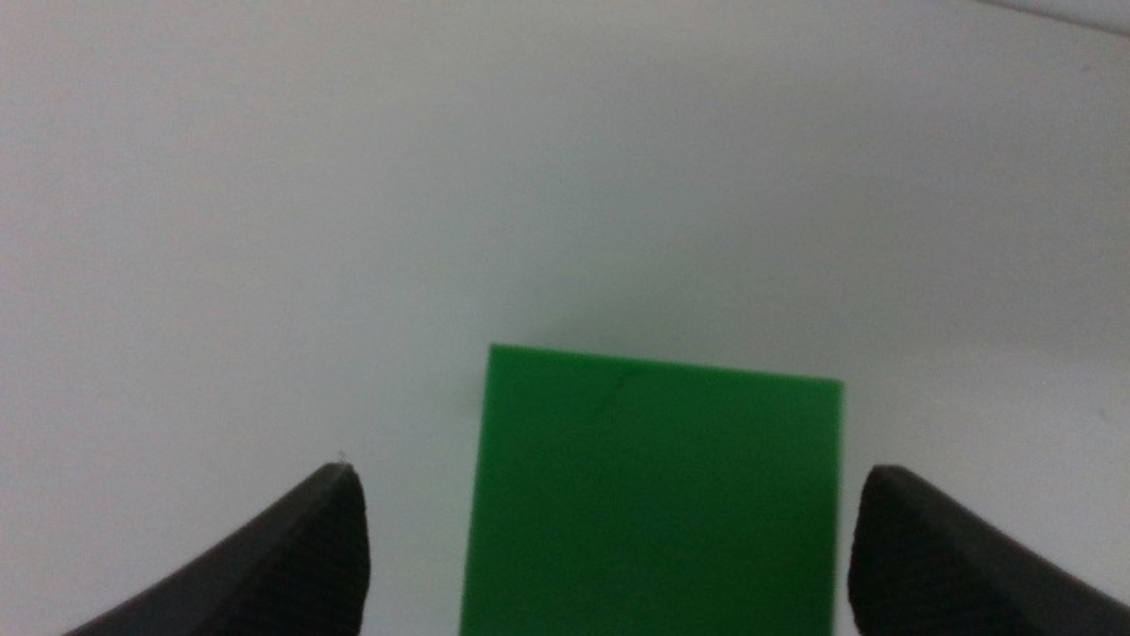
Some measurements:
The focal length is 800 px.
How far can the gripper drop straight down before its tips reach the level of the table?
3.6 centimetres
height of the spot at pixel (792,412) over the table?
3.7 centimetres
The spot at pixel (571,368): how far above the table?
3.5 centimetres
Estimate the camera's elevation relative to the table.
15.5 centimetres
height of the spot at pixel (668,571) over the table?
3.8 centimetres
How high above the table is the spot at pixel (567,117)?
0.0 centimetres
